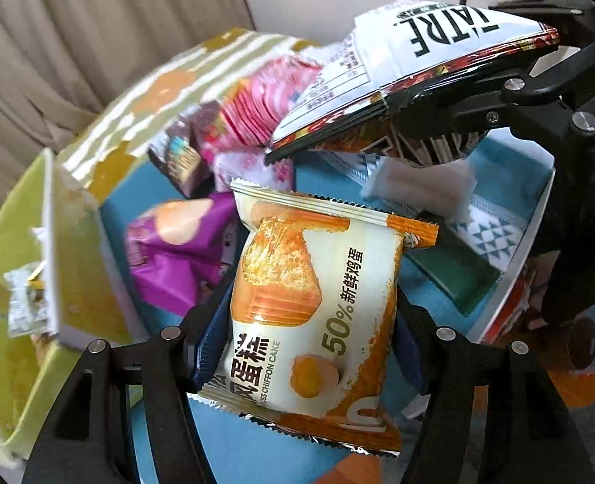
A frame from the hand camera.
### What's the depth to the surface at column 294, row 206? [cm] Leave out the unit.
10.6

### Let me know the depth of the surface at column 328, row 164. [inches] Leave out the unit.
10.1

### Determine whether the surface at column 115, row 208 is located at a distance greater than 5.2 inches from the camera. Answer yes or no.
yes

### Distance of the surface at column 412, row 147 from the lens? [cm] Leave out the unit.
10.6

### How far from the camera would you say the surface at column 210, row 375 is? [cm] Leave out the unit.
8.0

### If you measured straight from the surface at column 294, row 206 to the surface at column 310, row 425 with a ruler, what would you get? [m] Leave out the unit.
0.084

